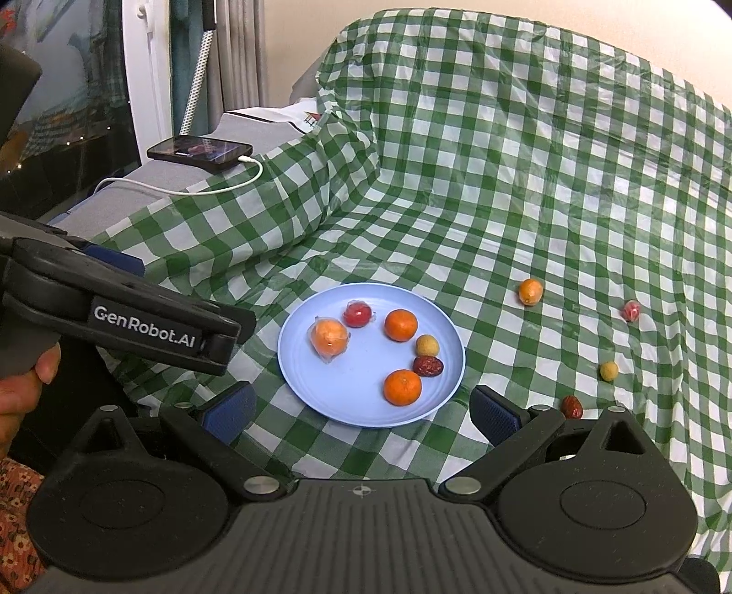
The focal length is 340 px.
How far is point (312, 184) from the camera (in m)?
0.512
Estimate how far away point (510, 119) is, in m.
0.552
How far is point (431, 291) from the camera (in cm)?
46.5
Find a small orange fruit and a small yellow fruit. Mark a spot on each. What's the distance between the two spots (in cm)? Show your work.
Small orange fruit: at (329, 335), depth ≈ 35.2 cm
Small yellow fruit: at (428, 347), depth ≈ 36.6 cm
Difference across the image ≈ 10.7 cm
Depth difference = 36.6 - 35.2 = 1.4 cm
Total distance = sqrt(difference across the image^2 + depth difference^2) = sqrt(10.7^2 + 1.4^2) = 10.8 cm
